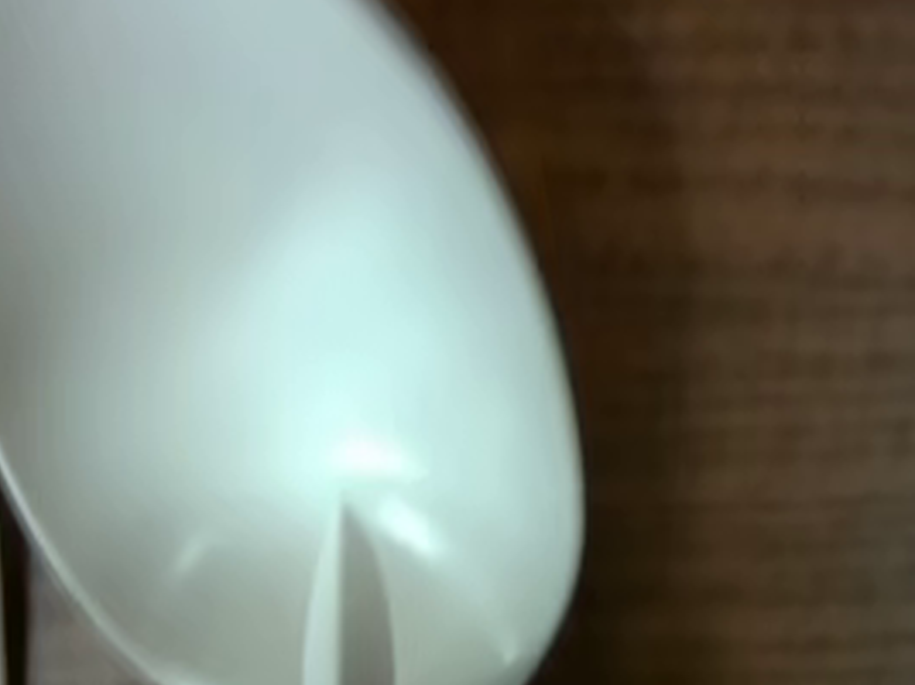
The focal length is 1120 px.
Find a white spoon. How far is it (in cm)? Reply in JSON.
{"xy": [251, 323], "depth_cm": 7.5}
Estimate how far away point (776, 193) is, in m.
0.073
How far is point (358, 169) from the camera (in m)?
0.070
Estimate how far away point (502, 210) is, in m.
0.072
